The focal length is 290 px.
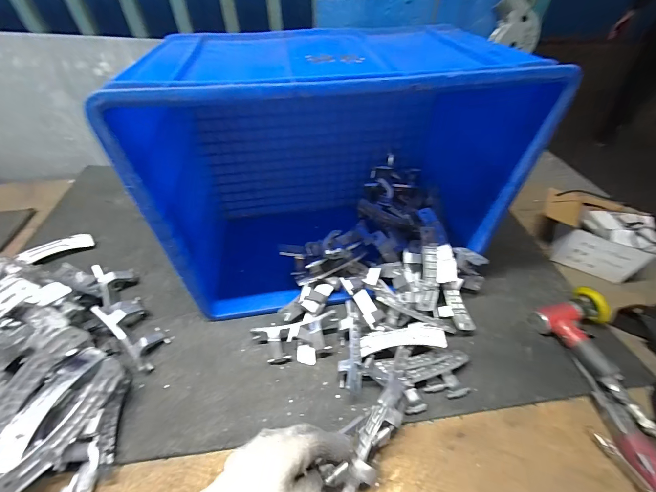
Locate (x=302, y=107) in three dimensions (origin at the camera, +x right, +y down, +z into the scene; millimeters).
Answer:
(-50, -271, 562)

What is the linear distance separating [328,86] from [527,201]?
80.4 centimetres

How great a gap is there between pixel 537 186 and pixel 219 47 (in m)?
0.886

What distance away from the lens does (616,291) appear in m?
0.625

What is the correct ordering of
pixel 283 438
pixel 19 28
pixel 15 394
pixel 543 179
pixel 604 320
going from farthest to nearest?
1. pixel 543 179
2. pixel 19 28
3. pixel 604 320
4. pixel 15 394
5. pixel 283 438

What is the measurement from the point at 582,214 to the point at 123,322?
0.948m

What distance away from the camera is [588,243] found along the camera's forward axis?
1.953ft

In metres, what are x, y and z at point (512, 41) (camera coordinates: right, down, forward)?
(0.528, -0.586, 0.826)

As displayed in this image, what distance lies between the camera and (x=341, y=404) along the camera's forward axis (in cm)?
45.5

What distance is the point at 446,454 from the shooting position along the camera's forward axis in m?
0.410

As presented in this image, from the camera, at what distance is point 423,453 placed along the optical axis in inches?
16.16

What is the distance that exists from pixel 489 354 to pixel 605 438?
166 mm

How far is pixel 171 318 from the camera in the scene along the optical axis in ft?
1.841

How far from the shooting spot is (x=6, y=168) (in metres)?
0.819

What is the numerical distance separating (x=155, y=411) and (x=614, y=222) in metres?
0.956

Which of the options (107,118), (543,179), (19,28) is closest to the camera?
(107,118)

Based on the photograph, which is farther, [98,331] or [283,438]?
[98,331]

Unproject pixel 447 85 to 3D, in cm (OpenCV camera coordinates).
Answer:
(12.8, -17.3, 31.0)

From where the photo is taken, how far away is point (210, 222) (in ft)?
1.986

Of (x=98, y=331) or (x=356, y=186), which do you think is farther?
(x=356, y=186)

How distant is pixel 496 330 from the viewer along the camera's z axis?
545 millimetres

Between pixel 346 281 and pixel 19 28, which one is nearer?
pixel 346 281

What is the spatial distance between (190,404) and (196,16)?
0.886 m
